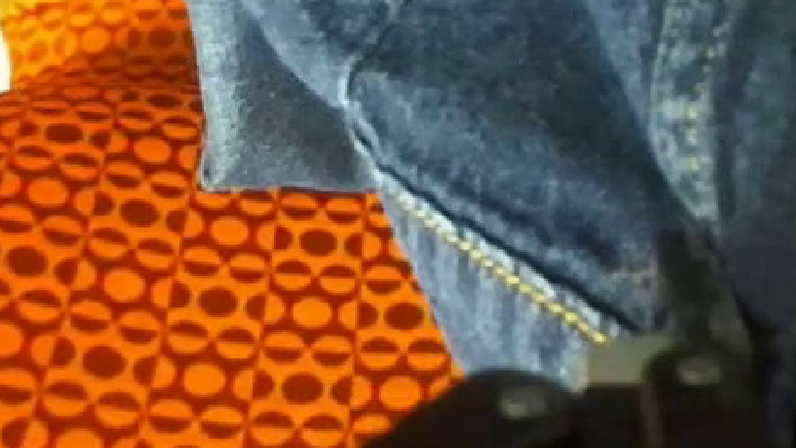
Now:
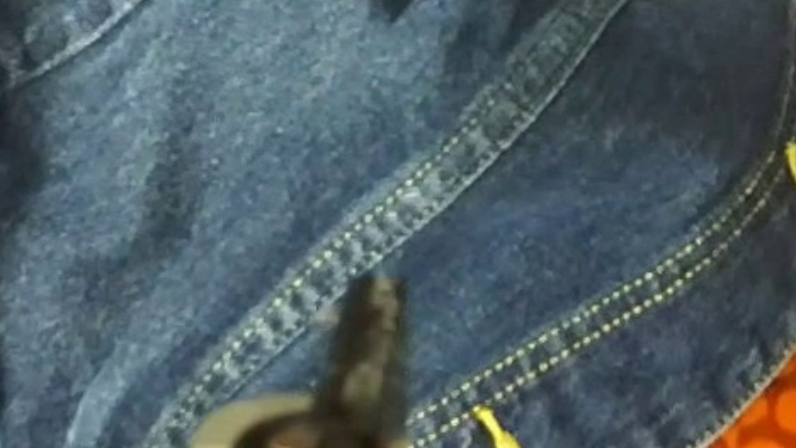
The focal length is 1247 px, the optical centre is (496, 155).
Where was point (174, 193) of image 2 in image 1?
out of view
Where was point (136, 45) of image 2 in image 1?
out of view
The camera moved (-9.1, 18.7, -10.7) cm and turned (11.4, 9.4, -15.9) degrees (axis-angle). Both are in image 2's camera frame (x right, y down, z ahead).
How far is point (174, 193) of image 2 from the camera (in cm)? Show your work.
Match in image 1: out of view, so can't triangulate
Depth by eye ~ 29.2 cm
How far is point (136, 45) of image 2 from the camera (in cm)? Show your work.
Match in image 1: out of view, so can't triangulate
Depth by eye ~ 29.6 cm
